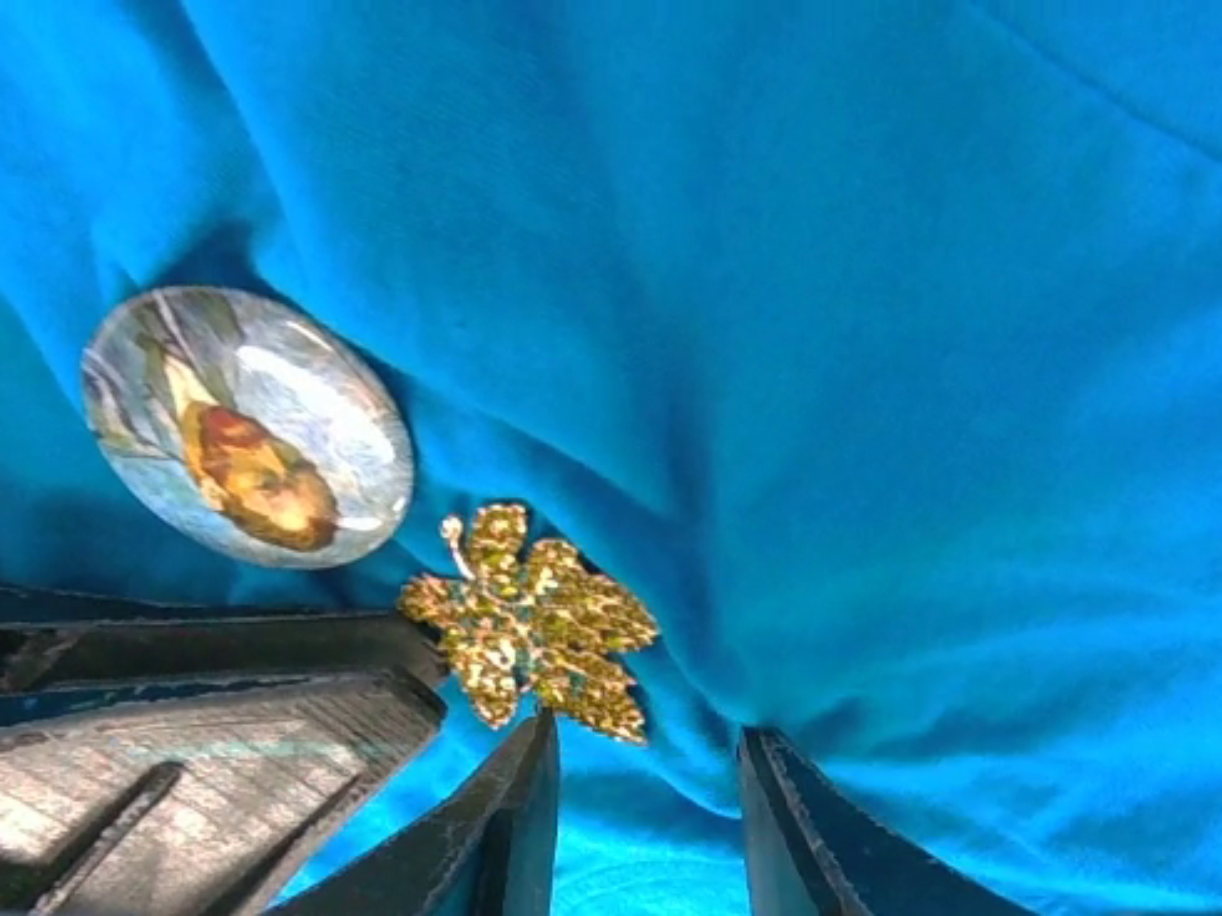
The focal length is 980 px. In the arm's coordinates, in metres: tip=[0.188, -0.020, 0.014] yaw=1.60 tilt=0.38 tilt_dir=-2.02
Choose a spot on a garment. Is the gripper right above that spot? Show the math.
Garment: at (984, 362)
Going straight down, the gripper lands at: (652, 729)
Gap right in the image ~ 0.036 m
Gap up in the image ~ 0.065 m
Image right, in the arm's axes = (cos(yaw), sin(yaw)) = (cos(1.60), sin(1.60)) = (-0.029, 1.000)
Image up, in the arm's axes = (-sin(yaw), cos(yaw)) = (-1.000, -0.029)
Move = gap right * image right + gap up * image up = 0.036 * (-0.029, 1.000) + 0.065 * (-1.000, -0.029) = (-0.066, 0.034) m
Target = tip + move = (0.188, -0.020) + (-0.066, 0.034) = (0.122, 0.014) m
Distance to move = sqrt((-0.066)**2 + 0.034**2) = 0.074 m
Lined up (within 0.02 m)? 0.074 >= 0.02, so no
